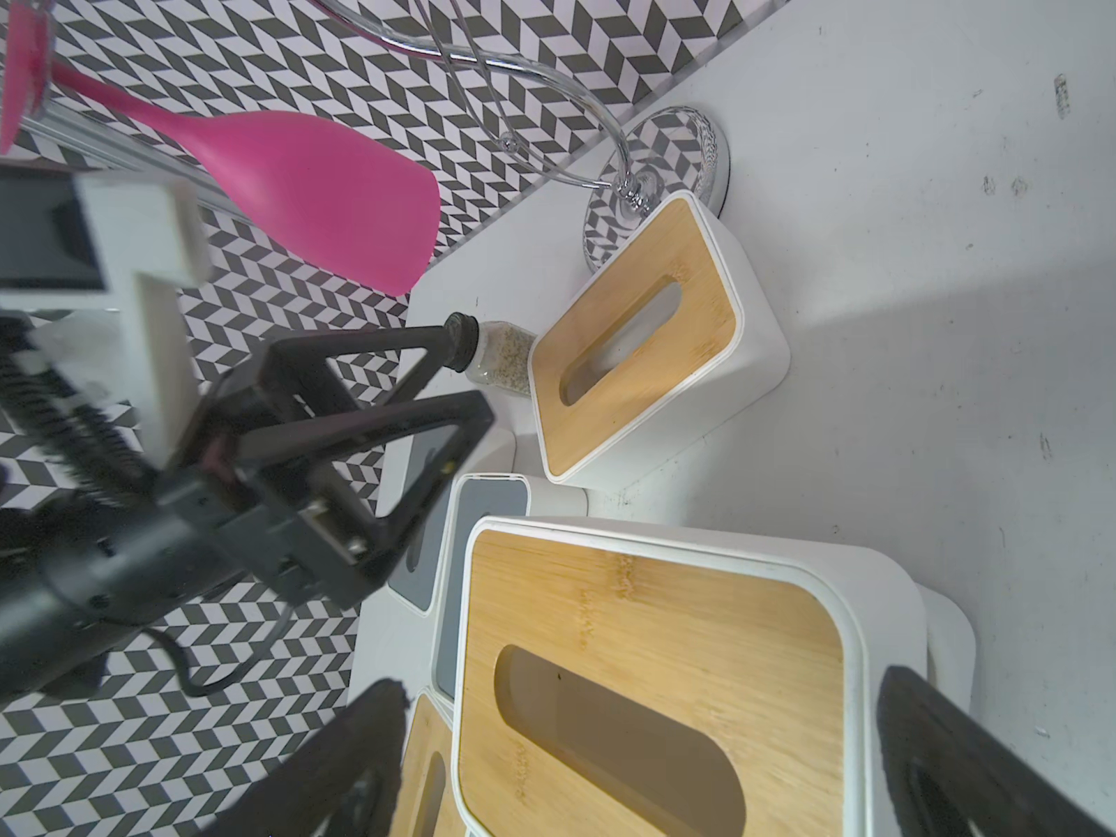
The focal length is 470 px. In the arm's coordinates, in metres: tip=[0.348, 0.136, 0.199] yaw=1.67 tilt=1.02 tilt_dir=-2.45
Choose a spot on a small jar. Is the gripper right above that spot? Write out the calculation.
Small jar: pixel (497, 354)
Going straight down, the gripper lands at: (736, 679)
Error right in the picture ≈ -0.222 m
Error up in the picture ≈ 0.191 m
Picture right, in the arm's axes = (cos(yaw), sin(yaw)) = (cos(1.67), sin(1.67)) = (-0.099, 0.995)
Picture up, in the arm's axes = (-sin(yaw), cos(yaw)) = (-0.995, -0.099)
Move = error right × picture right + error up × picture up = -0.222 × (-0.099, 0.995) + 0.191 × (-0.995, -0.099) = (-0.168, -0.240) m
New position = tip + move = (0.348, 0.136) + (-0.168, -0.240) = (0.180, -0.104) m
Length of the move = √((-0.168)² + (-0.240)²) = 0.293 m
Lined up (within 0.02 m)? 0.293 ≥ 0.02, so no
